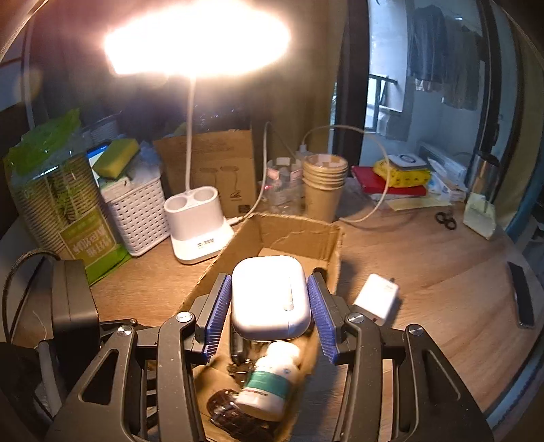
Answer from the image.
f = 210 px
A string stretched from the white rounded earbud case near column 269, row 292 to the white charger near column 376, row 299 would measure 175 mm.
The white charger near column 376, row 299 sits 214 mm from the camera.
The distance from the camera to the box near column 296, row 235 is 291 mm.
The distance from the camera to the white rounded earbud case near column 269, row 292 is 108 mm.
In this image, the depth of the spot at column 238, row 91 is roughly 341 mm.
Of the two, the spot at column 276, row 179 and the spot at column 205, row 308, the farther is the spot at column 276, row 179.
